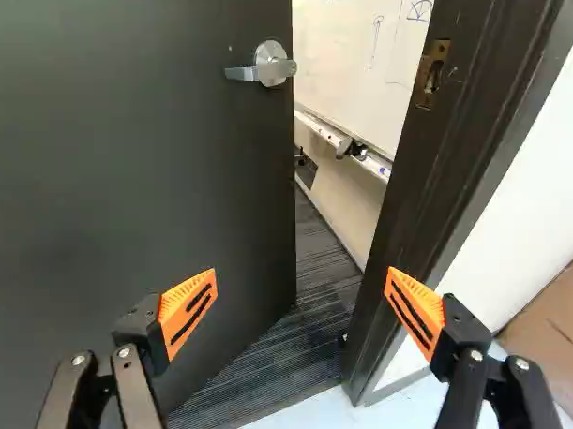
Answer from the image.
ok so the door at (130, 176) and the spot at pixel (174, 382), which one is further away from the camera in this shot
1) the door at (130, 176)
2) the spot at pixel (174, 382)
2) the spot at pixel (174, 382)

